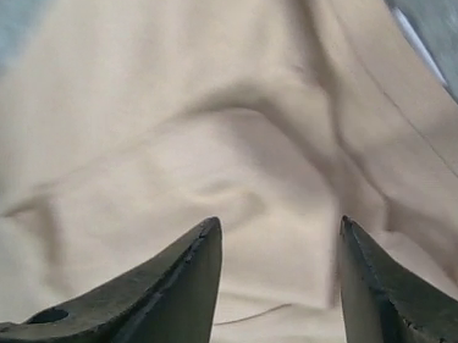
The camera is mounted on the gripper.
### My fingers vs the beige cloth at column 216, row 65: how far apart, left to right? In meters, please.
0.03m to the left

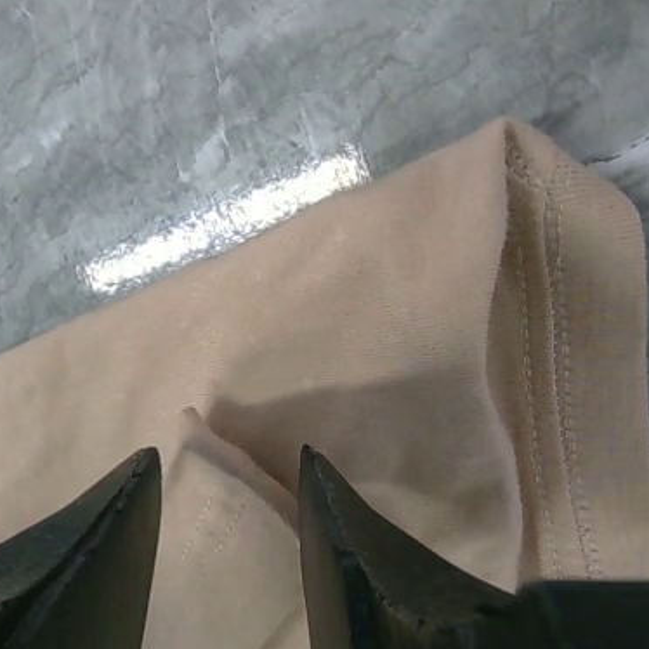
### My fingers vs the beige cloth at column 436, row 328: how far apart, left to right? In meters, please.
0.04m to the right

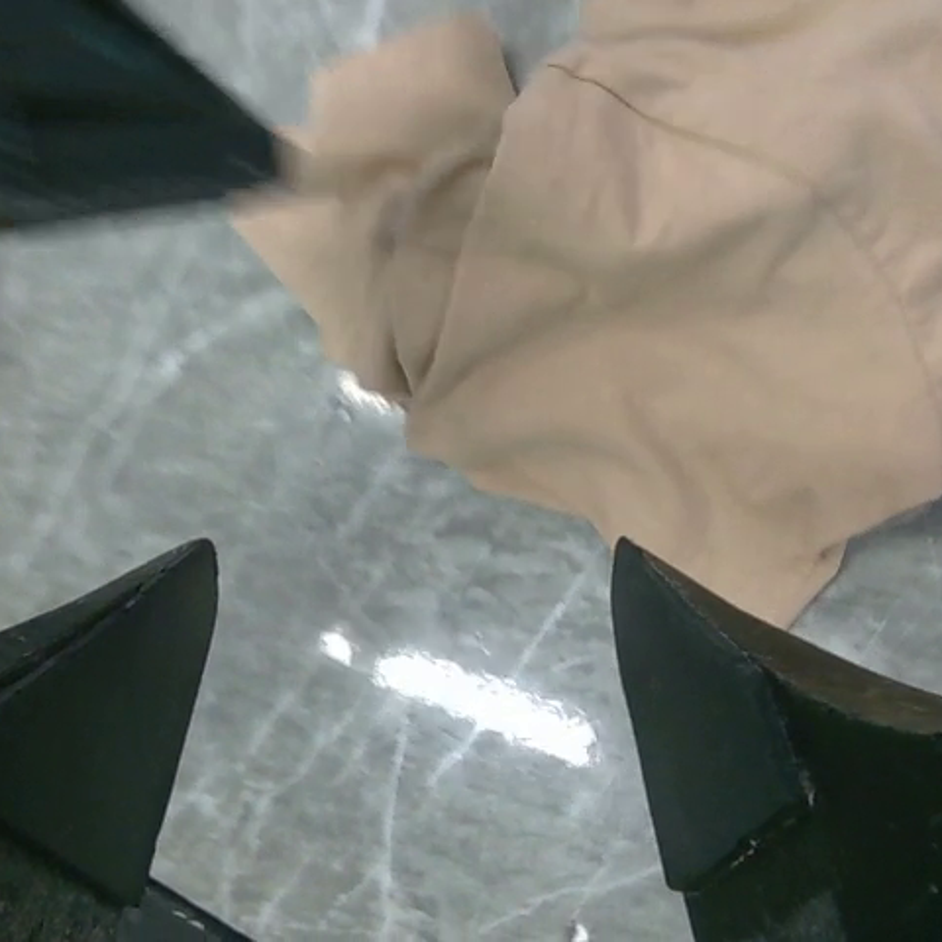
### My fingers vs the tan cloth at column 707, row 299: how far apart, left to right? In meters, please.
0.11m to the right

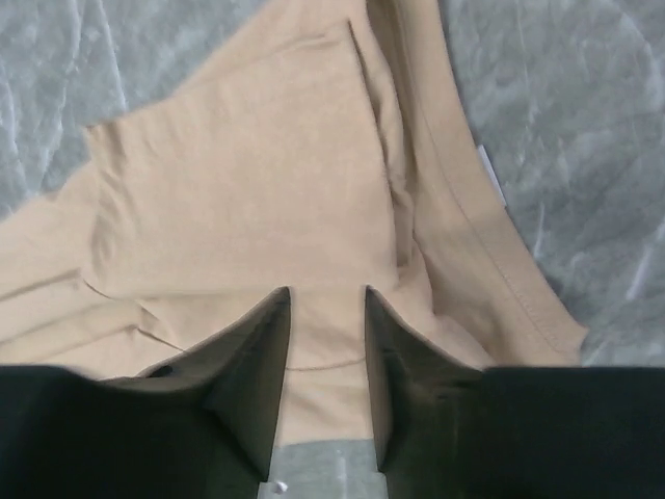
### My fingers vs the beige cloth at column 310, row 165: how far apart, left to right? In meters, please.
0.01m to the left

